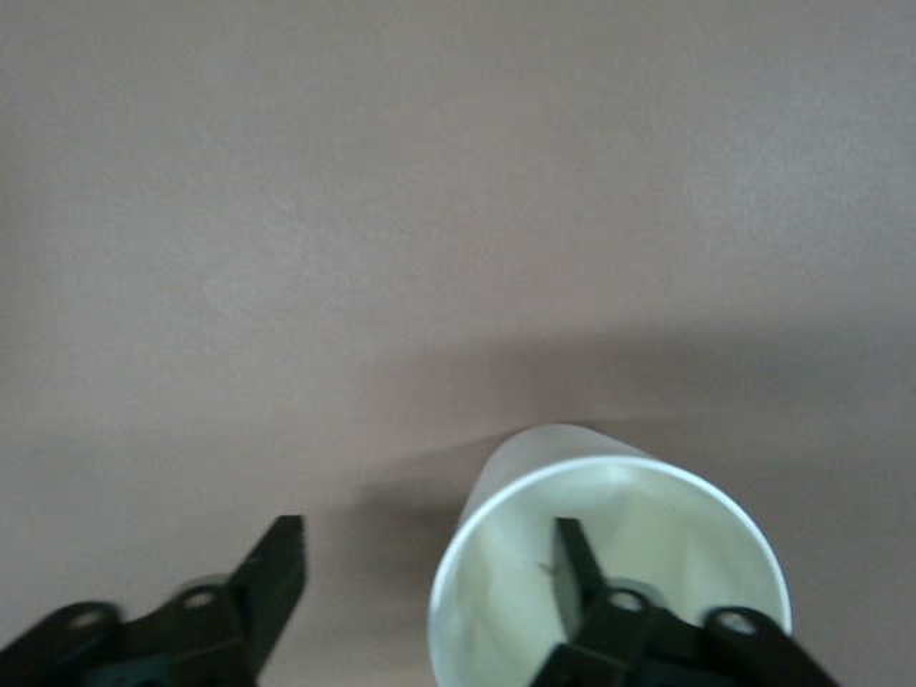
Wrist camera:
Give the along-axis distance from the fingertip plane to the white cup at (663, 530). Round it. about 2 cm
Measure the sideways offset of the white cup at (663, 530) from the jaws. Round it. 8 cm right
